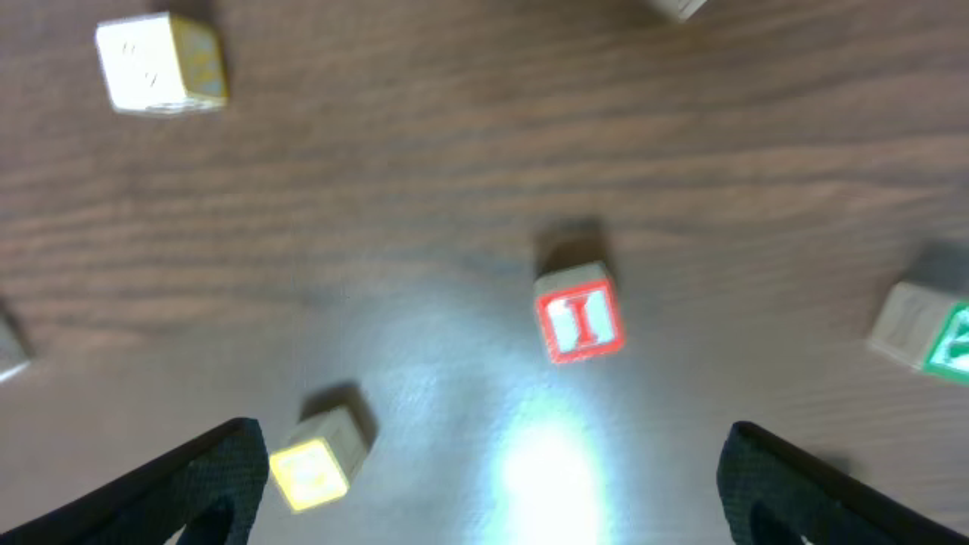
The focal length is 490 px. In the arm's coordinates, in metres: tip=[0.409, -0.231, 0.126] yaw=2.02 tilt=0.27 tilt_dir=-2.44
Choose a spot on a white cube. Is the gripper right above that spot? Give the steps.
White cube: at (314, 467)
Where the gripper would land: (505, 290)
Error right in the picture ≈ -0.084 m
Error up in the picture ≈ -0.079 m
Picture right, in the arm's axes = (cos(yaw), sin(yaw)) = (cos(2.02), sin(2.02)) = (-0.434, 0.901)
Picture up, in the arm's axes = (-sin(yaw), cos(yaw)) = (-0.901, -0.434)
Move = error right · picture right + error up · picture up = -0.084 · (-0.434, 0.901) + (-0.079) · (-0.901, -0.434) = (0.108, -0.041) m
New position = tip + move = (0.409, -0.231) + (0.108, -0.041) = (0.517, -0.272) m
Distance to move = √(0.108² + (-0.041)²) = 0.116 m
Lined up (within 0.02 m)? 0.116 ≥ 0.02, so no
